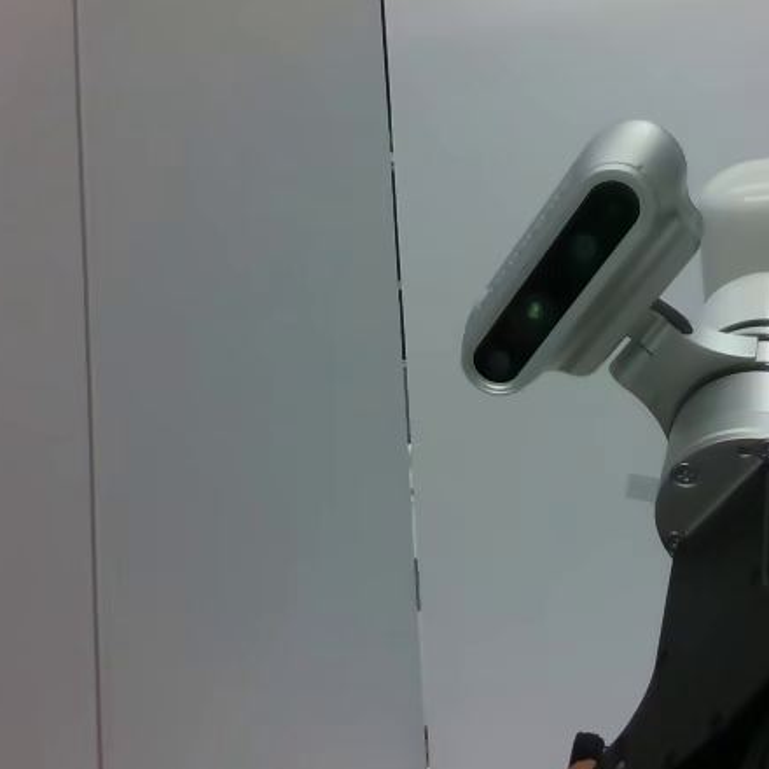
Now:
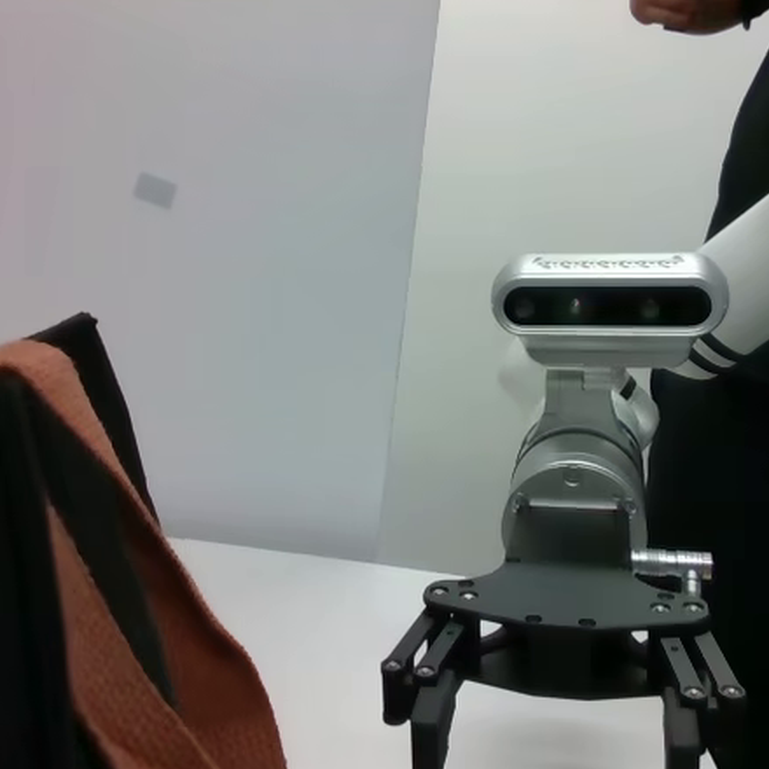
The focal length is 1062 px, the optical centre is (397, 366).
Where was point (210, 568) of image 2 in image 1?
out of view
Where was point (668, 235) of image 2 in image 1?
out of view
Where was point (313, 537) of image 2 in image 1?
out of view
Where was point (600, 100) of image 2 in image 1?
out of view
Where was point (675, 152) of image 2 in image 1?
out of view
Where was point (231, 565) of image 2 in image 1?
out of view
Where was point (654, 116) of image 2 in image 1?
out of view
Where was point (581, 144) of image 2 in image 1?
out of view
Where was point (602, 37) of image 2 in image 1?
out of view
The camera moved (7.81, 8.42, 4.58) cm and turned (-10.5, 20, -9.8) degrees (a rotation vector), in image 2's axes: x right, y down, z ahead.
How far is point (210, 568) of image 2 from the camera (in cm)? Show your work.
Same point in image 1: out of view, so can't triangulate
Depth by eye ≈ 78.7 cm
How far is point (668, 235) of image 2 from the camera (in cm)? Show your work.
Same point in image 1: out of view, so can't triangulate
Depth by eye ≈ 182.7 cm
